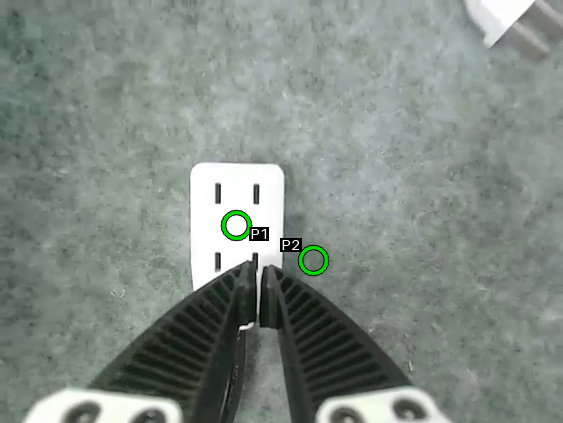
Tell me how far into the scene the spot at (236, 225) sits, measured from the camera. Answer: roughly 142 mm
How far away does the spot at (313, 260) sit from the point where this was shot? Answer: roughly 152 mm
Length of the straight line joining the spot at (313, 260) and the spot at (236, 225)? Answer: roughly 32 mm
